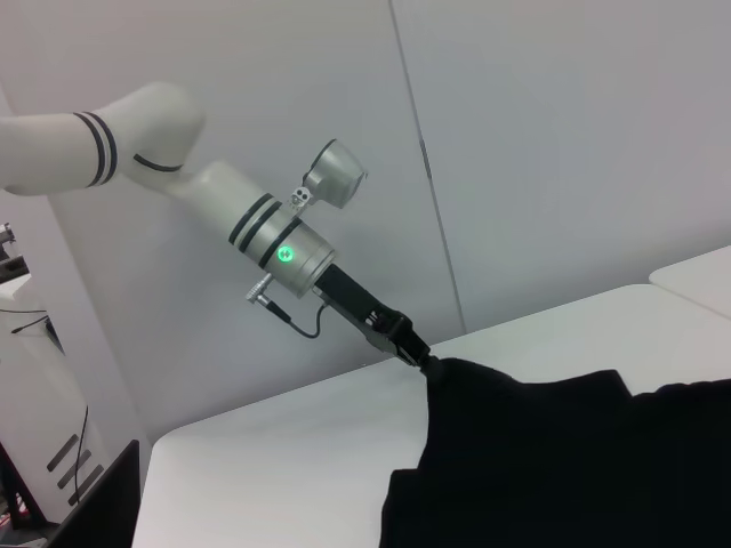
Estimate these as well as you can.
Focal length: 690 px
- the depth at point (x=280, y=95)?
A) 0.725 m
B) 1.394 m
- A) 0.725 m
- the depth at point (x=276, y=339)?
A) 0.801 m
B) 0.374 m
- A) 0.801 m
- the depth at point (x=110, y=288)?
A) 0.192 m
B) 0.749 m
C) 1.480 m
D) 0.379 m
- B) 0.749 m
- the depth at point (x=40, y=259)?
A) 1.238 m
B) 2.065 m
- A) 1.238 m
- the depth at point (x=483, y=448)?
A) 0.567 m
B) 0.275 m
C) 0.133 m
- A) 0.567 m
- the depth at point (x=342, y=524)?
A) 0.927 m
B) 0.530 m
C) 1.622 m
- B) 0.530 m
